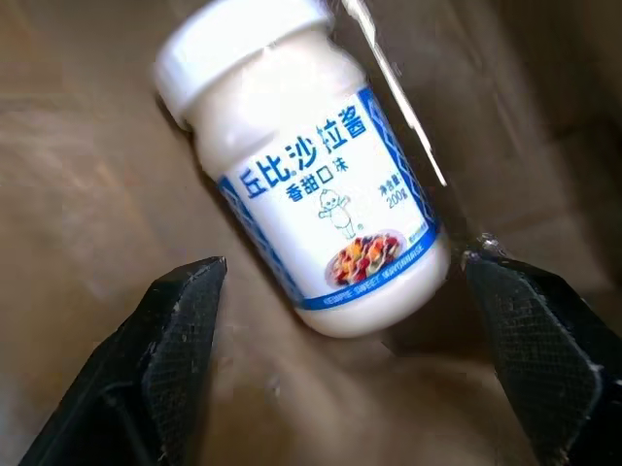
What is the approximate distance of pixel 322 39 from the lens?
101mm

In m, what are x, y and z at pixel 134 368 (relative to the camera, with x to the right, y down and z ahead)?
(-0.027, 0.021, 0.059)

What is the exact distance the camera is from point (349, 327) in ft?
0.357

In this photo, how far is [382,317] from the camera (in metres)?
0.106

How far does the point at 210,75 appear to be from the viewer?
0.095 metres

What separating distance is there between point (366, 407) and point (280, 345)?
34 mm

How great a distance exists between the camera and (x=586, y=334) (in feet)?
0.204

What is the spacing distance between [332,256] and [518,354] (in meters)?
0.048

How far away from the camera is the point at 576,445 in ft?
0.206

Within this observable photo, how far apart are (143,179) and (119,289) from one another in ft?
0.106

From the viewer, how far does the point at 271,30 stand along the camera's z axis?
9.3 cm

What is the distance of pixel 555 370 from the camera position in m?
0.067

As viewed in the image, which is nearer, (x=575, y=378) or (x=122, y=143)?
(x=575, y=378)

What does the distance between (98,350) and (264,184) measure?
0.176ft

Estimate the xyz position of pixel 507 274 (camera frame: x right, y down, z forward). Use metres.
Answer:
(0.043, 0.009, 0.081)

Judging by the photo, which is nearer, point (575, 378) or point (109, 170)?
point (575, 378)

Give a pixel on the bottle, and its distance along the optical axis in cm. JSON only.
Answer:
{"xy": [306, 185], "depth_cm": 9.8}
